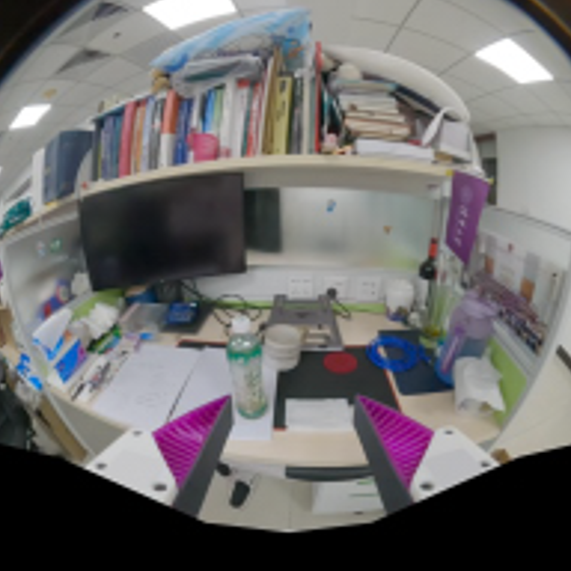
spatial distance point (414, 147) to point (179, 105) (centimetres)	65
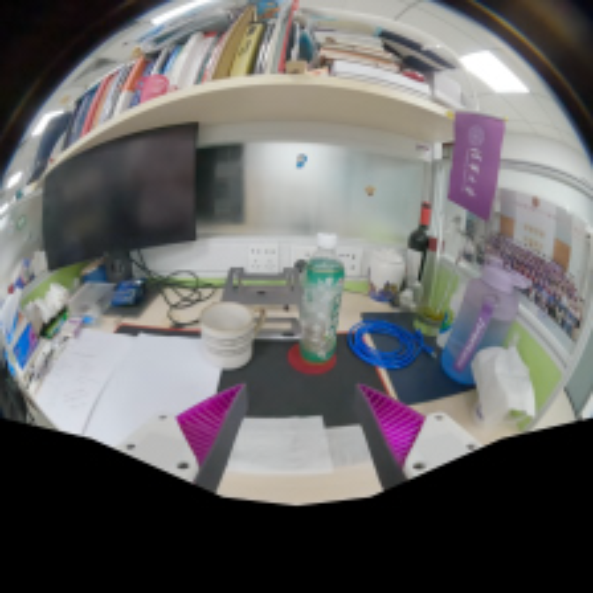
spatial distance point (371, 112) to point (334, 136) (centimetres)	16
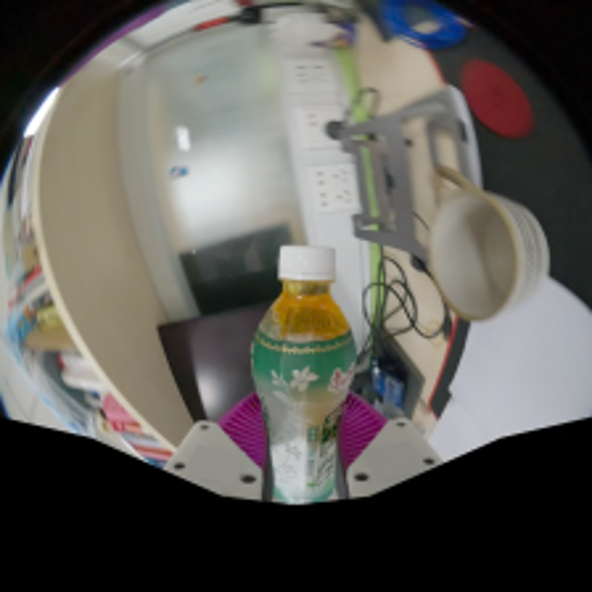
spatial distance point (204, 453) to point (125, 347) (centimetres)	31
